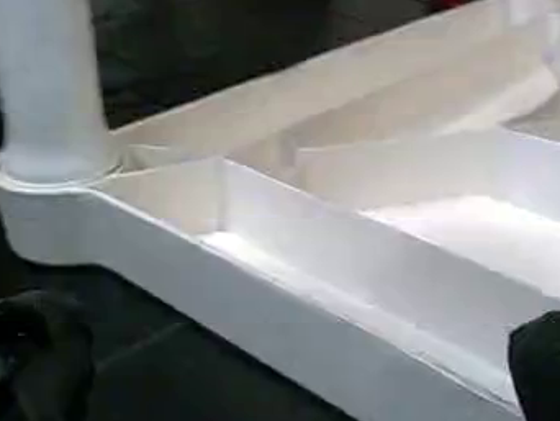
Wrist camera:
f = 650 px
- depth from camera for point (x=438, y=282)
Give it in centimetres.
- 23.1 centimetres
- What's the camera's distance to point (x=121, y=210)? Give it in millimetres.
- 244 millimetres
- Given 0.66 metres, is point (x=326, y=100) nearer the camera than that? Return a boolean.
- true
